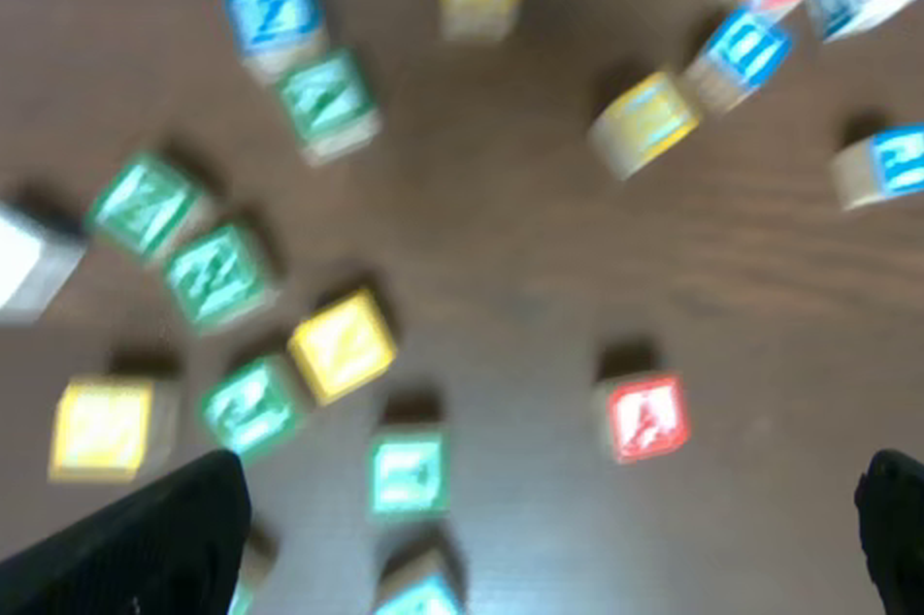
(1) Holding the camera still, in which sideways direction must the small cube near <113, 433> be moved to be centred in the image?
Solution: right
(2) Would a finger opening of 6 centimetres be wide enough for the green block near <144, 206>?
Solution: yes
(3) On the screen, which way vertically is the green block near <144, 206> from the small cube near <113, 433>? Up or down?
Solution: up
